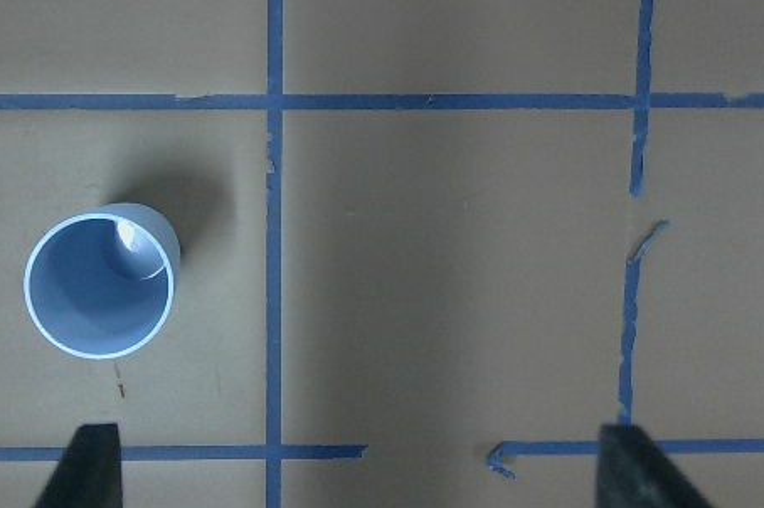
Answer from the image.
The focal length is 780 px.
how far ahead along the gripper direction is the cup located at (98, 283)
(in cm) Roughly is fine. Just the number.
34
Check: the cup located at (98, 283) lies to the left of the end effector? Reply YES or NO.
YES
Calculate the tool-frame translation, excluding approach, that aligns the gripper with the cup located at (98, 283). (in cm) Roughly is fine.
14 to the left / 5 down
